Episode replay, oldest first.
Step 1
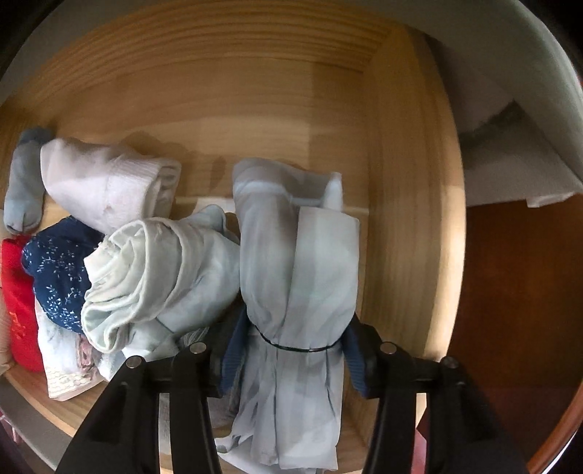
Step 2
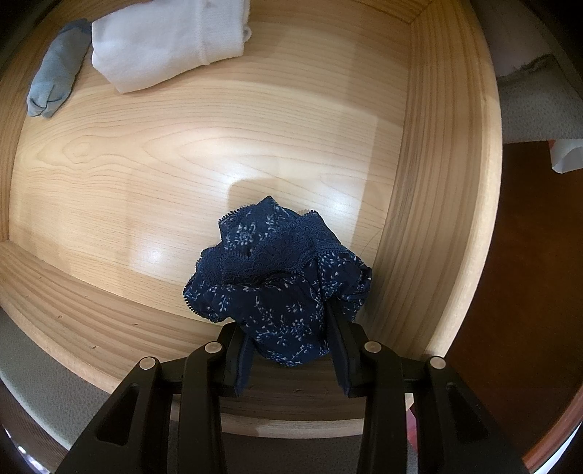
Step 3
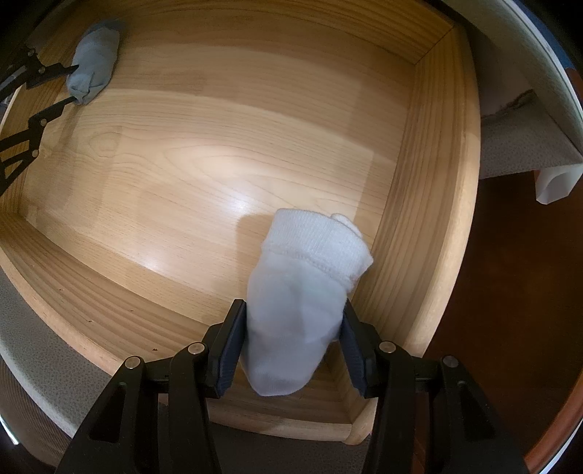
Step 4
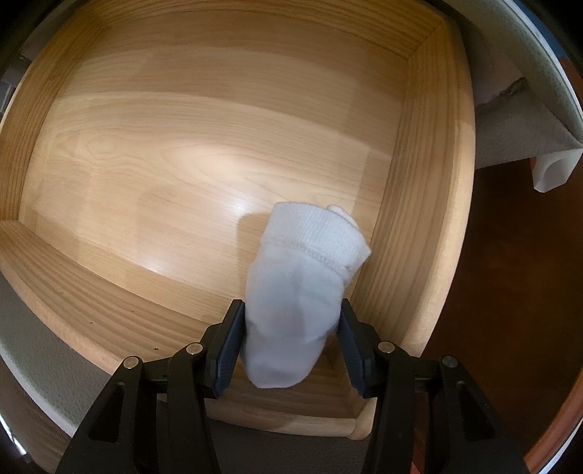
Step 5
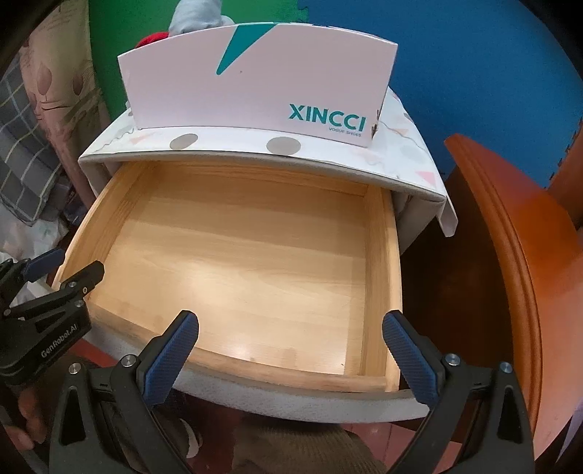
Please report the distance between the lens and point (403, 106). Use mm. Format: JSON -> {"answer_mm": 425}
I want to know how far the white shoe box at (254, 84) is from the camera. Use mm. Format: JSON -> {"answer_mm": 165}
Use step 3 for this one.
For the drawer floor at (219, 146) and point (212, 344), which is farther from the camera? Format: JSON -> {"answer": "drawer floor at (219, 146)"}
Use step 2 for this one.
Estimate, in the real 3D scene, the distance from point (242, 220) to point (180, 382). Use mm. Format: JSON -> {"answer_mm": 73}
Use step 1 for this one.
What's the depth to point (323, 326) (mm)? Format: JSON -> {"answer_mm": 87}
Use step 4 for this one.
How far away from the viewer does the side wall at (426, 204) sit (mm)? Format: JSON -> {"answer_mm": 94}
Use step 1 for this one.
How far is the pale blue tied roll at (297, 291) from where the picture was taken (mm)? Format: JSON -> {"answer_mm": 87}
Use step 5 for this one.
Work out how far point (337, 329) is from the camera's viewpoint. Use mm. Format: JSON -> {"answer_mm": 253}
